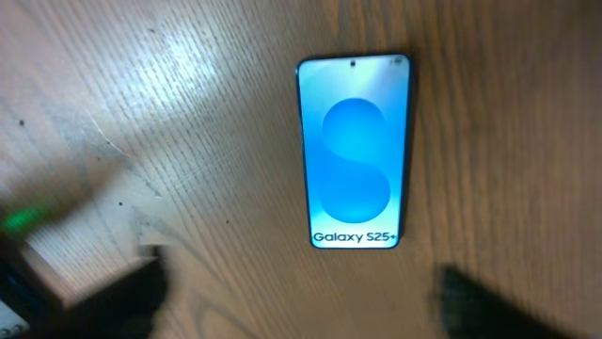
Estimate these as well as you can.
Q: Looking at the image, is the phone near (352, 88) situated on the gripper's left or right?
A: Right
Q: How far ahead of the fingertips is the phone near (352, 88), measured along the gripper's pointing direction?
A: 0.137 metres
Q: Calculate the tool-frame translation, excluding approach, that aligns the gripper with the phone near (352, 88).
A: 0.033 metres right, then 0.031 metres up
